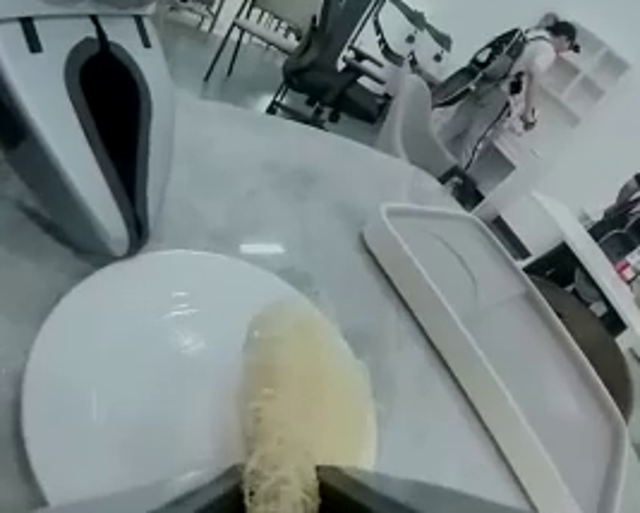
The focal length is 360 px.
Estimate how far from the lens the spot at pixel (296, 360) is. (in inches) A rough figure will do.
approximately 5 inches

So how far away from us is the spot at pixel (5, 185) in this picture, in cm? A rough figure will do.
approximately 15 centimeters

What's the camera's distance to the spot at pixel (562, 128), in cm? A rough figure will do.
approximately 273 centimeters

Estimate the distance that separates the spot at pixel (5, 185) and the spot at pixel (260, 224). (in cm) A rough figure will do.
approximately 16 centimeters

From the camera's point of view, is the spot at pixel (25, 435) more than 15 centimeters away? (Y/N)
N

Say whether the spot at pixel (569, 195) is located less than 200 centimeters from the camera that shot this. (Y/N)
N

